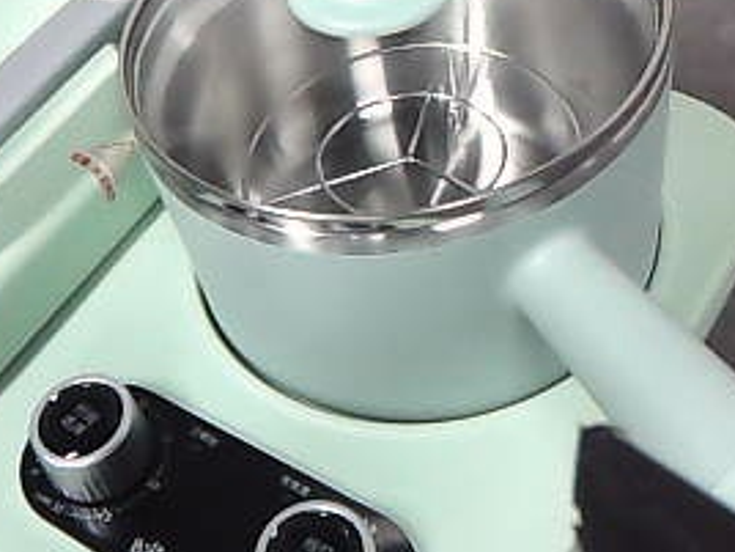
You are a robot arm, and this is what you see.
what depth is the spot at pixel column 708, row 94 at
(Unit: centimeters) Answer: The spot at pixel column 708, row 94 sits about 51.0 cm away.
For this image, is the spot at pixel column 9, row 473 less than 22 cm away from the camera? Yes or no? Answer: no
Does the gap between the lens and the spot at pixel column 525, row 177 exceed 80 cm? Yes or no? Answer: no
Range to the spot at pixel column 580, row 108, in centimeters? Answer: Maybe 37.1 cm.
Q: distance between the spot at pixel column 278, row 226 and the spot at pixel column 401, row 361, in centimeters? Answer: Somewhere around 5.9 cm.
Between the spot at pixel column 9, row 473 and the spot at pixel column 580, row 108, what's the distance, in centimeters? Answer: Somewhere around 20.5 cm.
